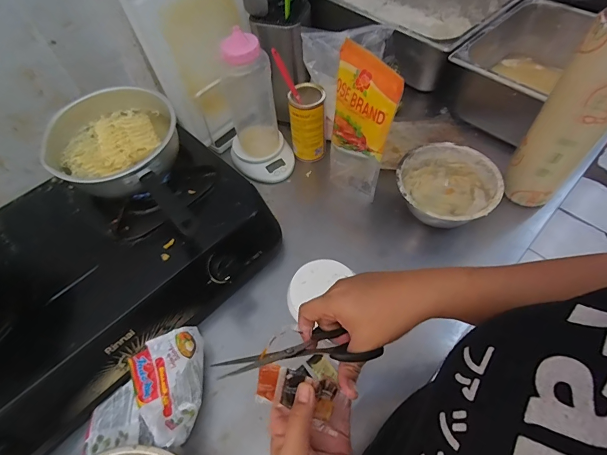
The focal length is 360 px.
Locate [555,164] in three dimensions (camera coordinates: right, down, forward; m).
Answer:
(0.395, -0.099, 0.561)

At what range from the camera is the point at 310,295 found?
0.550 metres

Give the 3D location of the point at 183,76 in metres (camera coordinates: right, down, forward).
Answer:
(-0.219, -0.276, 0.655)

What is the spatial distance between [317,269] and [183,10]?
0.493m

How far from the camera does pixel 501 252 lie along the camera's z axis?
2.082 ft

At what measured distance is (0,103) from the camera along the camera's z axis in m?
0.689

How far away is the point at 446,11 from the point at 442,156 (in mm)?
522

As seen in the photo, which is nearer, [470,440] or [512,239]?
[470,440]

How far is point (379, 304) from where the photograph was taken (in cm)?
31.6

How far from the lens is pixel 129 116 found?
59.3cm

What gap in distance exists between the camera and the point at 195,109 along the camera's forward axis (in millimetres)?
697

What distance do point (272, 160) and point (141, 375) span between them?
0.449 m

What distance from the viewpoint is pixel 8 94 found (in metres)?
0.690

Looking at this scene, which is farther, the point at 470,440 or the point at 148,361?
the point at 148,361

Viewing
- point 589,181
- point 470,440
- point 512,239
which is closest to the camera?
point 470,440

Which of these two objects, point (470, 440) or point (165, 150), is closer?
point (470, 440)

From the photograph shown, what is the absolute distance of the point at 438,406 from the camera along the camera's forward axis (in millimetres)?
211

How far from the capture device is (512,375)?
7.66 inches

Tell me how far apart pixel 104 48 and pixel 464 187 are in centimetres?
75.8

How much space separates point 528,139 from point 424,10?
61.0 centimetres

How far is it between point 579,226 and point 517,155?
1252mm

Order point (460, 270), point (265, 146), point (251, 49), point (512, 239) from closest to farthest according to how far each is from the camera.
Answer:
point (460, 270) → point (251, 49) → point (512, 239) → point (265, 146)

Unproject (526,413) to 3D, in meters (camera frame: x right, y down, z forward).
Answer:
(0.112, 0.093, 0.179)
